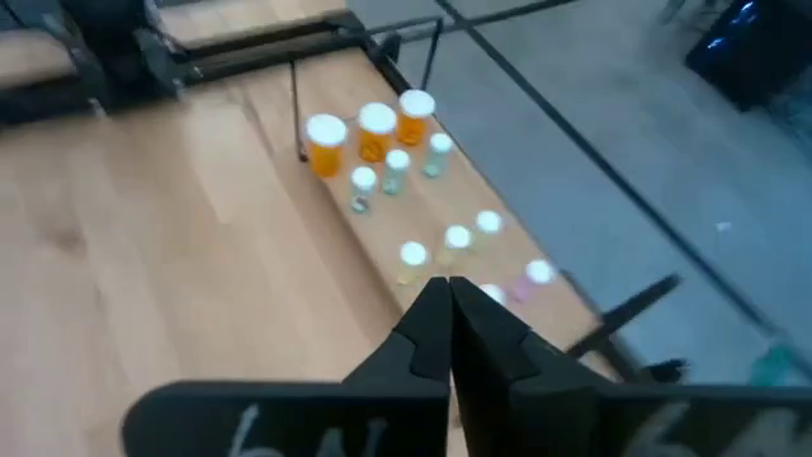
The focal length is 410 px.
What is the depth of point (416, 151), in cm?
57.5
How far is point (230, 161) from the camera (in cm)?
56.5
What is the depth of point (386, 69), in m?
0.70
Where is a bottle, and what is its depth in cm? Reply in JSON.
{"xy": [399, 160], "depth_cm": 48.1}
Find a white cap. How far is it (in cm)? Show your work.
Location: (325, 127)
Edges: (306, 130), (347, 130)
Apparent size = 347 - 306 = 41 px
Real size ~ 4.7 cm
Depth = focal length * real size / apparent size = 410 * 4.7 / 41 = 47.0 cm
